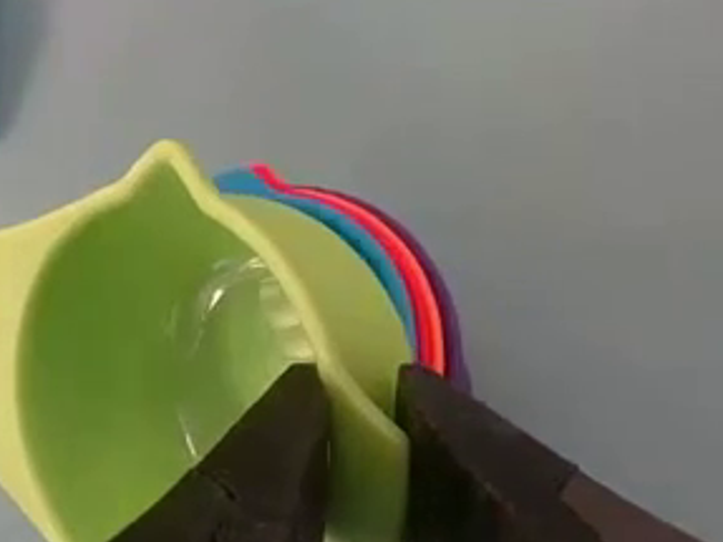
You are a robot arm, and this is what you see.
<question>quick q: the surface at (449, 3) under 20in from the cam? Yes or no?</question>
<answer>yes</answer>
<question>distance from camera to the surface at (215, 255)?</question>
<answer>5.1in</answer>
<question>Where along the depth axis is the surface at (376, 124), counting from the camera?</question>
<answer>9.6in</answer>
